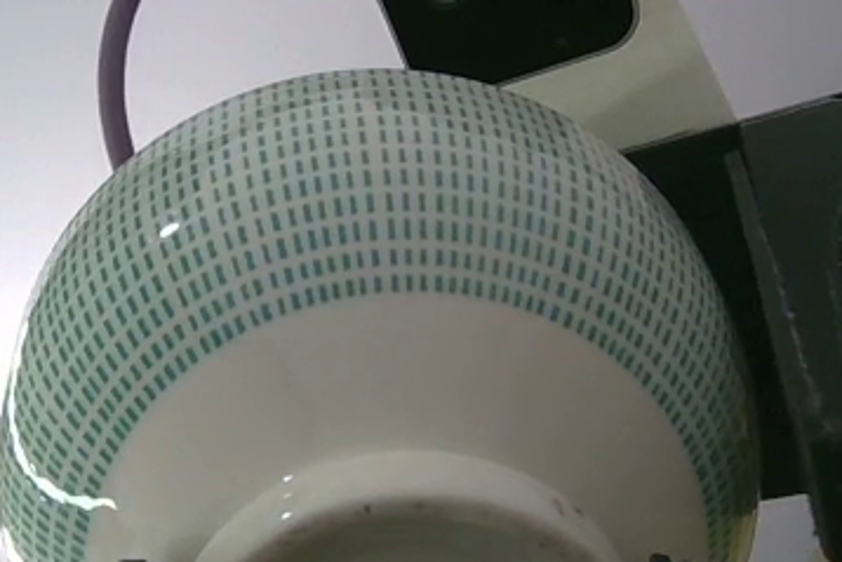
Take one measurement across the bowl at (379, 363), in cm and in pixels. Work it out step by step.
True span ≈ 9.7 cm
Opposite edges: (1, 460), (756, 460)
Span in the image = 756 - 1 = 755 px
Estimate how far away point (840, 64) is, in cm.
63.6
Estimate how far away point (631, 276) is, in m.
0.108
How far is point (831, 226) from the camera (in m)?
0.121
